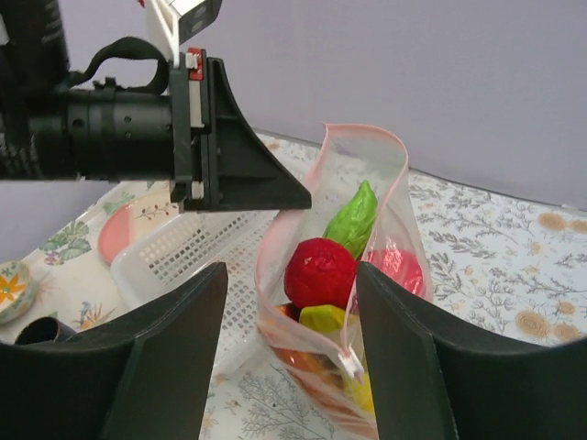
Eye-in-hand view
Input: the spot at (x=364, y=324) or the spot at (x=456, y=273) nearer to camera
Output: the spot at (x=364, y=324)
Input: How far back from the lens is the spot at (x=187, y=405) (m)? Round it.
Output: about 0.10m
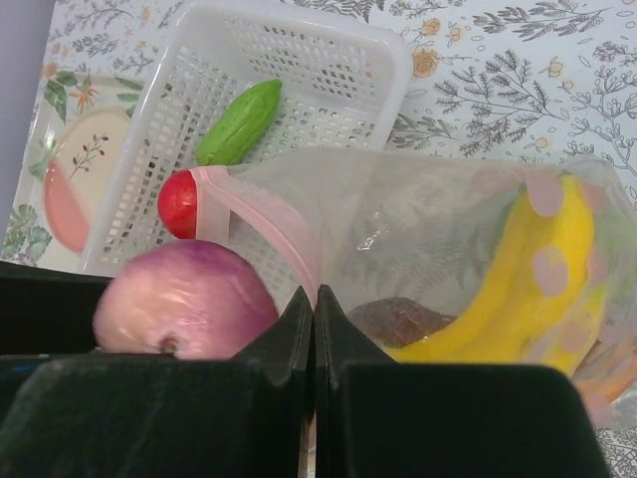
Input: the spot at (x=44, y=304) or the spot at (x=11, y=375) nearer to camera
Output: the spot at (x=11, y=375)
Input: How far back from the lens is the spot at (x=472, y=28) (m)? Round it.
Output: about 0.38m
